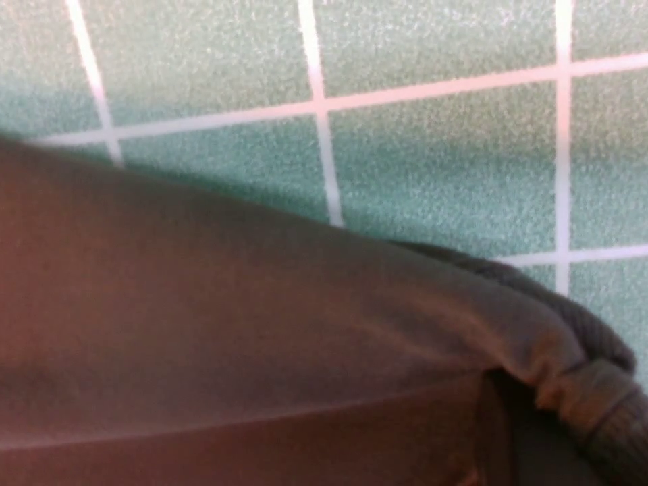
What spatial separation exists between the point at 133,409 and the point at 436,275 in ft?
0.229

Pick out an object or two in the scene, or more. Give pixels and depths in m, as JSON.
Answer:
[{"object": "shirt", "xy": [146, 304], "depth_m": 0.122}]

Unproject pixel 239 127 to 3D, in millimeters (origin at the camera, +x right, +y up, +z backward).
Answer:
(-17, 23, -125)

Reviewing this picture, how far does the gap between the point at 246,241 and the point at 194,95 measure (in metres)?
0.032

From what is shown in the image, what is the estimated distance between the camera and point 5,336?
0.128 meters

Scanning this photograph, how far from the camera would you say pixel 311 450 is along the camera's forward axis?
0.127 meters

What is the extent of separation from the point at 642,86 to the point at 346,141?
0.055 meters

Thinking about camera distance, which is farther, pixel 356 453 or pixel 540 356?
pixel 356 453

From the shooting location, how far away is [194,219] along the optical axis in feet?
0.390

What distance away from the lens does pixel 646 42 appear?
0.357 feet

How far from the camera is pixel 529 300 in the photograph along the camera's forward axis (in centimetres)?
10.3

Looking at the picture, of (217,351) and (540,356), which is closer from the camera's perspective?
(540,356)

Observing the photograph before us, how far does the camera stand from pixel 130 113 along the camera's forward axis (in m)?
0.127

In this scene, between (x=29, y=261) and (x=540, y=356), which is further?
(x=29, y=261)

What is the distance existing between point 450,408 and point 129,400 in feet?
0.217

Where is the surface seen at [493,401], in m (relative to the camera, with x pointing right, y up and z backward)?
(0.028, -0.026, -0.102)

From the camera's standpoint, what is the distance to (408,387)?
0.117 meters

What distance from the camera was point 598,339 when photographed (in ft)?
0.339
